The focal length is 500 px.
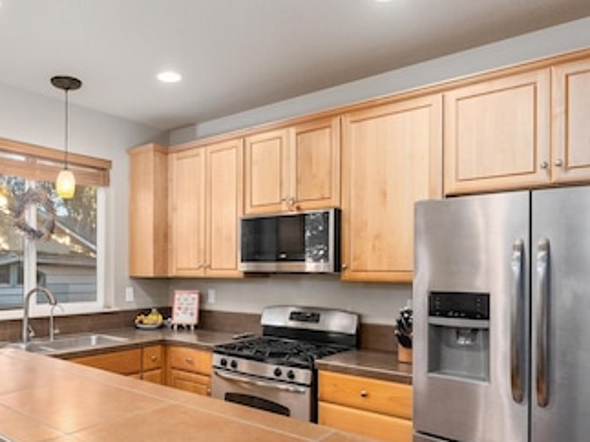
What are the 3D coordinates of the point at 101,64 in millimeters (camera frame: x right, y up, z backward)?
(-1195, 949, -2964)

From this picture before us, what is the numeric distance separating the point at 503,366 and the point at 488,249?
483 mm

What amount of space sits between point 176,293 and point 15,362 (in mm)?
2661

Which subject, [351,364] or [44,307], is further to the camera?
[44,307]

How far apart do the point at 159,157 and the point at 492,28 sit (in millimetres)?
2365

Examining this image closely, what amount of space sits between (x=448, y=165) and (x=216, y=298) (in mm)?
2062

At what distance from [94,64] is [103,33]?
1.35 ft

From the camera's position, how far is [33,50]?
270cm

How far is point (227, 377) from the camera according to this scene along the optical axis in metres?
2.96

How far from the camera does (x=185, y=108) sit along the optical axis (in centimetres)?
388

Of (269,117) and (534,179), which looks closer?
(534,179)

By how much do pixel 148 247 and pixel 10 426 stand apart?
3.02m

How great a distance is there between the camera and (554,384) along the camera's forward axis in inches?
82.1

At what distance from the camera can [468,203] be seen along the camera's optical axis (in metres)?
2.33

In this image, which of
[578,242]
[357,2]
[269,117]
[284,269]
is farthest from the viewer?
[269,117]

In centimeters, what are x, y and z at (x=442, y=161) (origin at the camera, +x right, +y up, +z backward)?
(74, 30, -286)

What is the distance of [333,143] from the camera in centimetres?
322

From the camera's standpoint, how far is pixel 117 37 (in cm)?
265

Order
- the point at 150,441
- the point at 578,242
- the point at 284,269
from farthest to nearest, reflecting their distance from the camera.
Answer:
the point at 284,269, the point at 578,242, the point at 150,441

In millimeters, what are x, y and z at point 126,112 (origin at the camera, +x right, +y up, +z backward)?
(-1351, 857, -3856)

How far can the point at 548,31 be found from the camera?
117 inches

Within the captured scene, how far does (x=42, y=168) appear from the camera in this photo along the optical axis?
3403 millimetres

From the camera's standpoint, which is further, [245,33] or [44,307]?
[44,307]
